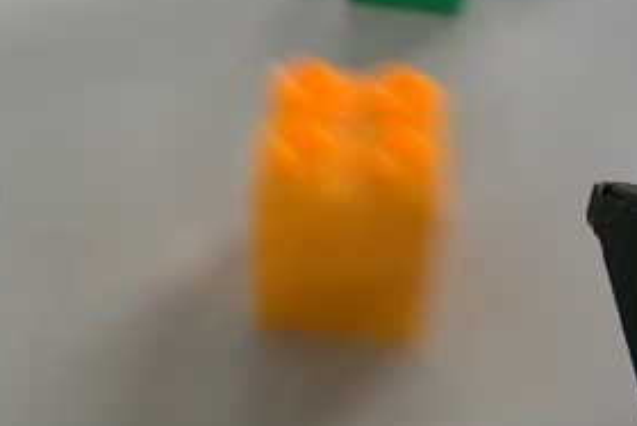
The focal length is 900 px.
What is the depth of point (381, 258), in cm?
15.6
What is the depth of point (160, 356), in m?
0.16
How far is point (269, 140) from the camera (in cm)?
15.3
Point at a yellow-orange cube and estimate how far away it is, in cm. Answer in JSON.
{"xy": [353, 146], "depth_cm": 15.1}
